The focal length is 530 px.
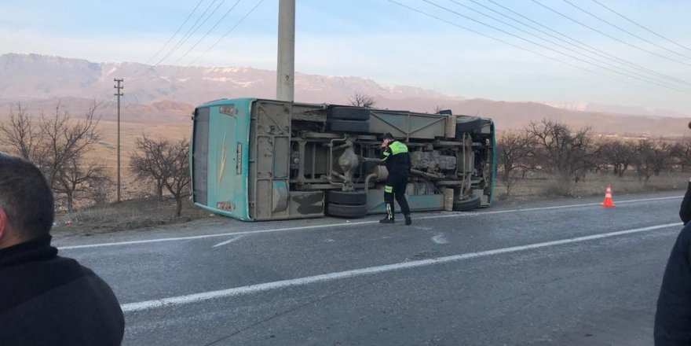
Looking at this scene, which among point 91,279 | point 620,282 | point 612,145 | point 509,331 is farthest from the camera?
point 612,145

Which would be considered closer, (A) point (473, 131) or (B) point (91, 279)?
(B) point (91, 279)

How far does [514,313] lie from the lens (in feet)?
16.9

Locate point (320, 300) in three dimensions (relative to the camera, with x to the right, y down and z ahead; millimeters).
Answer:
(-243, 1255, 5227)

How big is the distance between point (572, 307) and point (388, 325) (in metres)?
2.09

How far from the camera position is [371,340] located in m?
4.31

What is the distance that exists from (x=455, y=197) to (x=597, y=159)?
19354mm

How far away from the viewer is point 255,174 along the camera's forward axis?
9.54m

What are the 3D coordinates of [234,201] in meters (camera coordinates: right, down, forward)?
(-2.01, 0.52, 9.61)

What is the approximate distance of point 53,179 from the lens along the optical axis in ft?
56.1

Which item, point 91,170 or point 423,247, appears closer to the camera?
point 423,247

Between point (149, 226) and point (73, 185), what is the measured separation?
33.7ft

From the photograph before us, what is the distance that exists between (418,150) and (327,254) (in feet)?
18.0

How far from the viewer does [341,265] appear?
21.7 feet

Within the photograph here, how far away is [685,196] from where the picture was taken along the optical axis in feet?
10.3

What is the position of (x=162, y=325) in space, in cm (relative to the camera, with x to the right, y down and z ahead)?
(-151, 126, 441)

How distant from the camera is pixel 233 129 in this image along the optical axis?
9.63m

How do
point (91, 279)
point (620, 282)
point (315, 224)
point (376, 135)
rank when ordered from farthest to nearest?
point (376, 135), point (315, 224), point (620, 282), point (91, 279)

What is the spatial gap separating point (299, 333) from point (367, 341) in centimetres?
57

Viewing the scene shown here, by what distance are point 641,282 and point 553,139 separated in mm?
19773

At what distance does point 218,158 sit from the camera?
32.8 feet

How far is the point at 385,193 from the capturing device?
10.0 metres

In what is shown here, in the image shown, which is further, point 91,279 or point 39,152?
point 39,152
